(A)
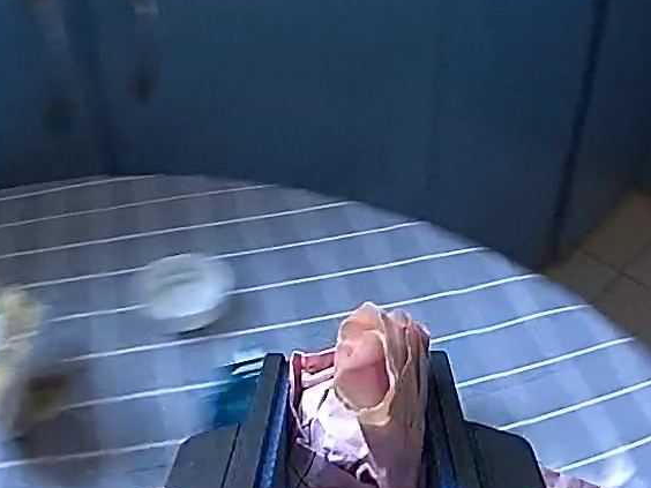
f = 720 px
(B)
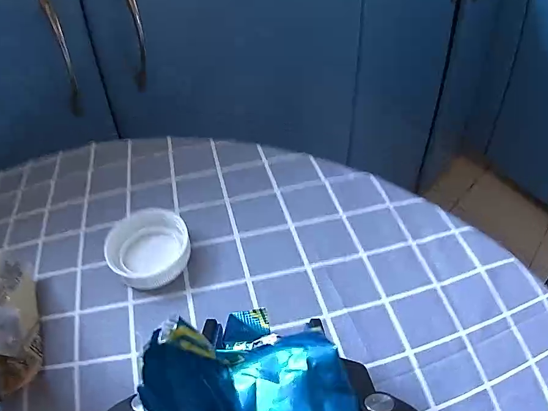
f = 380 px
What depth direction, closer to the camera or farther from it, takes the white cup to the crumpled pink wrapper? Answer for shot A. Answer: closer
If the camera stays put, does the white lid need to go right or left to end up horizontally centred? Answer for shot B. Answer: right
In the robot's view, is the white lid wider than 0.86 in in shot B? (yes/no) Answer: yes
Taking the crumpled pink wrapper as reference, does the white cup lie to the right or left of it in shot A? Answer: left
